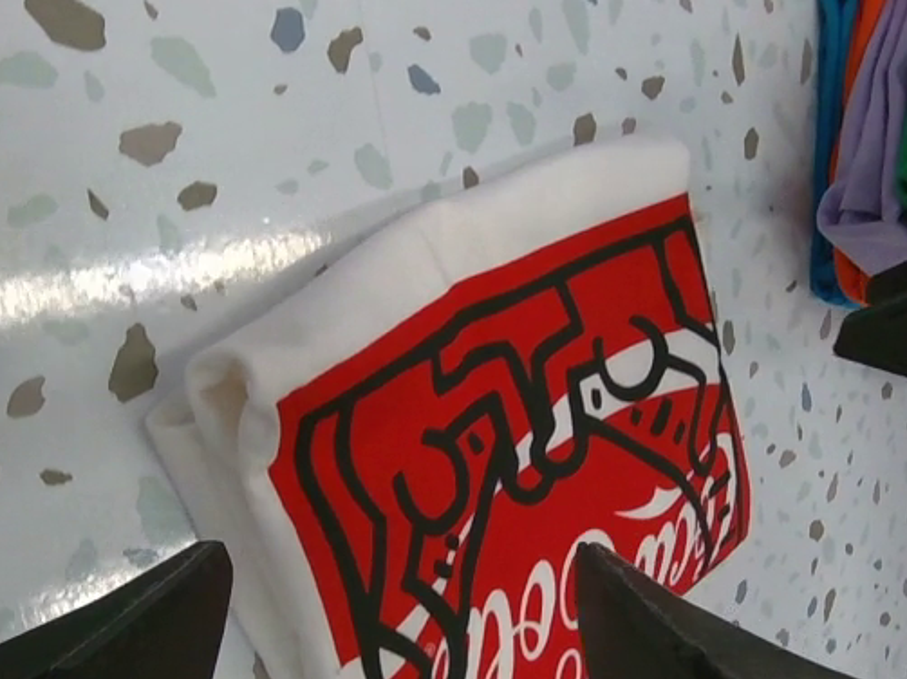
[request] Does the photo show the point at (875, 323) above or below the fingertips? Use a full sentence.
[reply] In the photo, the point at (875, 323) is above the fingertips.
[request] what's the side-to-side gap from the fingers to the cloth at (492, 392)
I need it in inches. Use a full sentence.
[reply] The left/right displacement of the cloth at (492, 392) relative to the tool tip is 1.2 in right.
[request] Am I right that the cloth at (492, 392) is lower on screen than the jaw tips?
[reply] No.
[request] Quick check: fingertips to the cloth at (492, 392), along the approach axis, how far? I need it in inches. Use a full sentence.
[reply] Looking down the gripper's axis, the fingertips are behind the cloth at (492, 392) by 4.8 in.
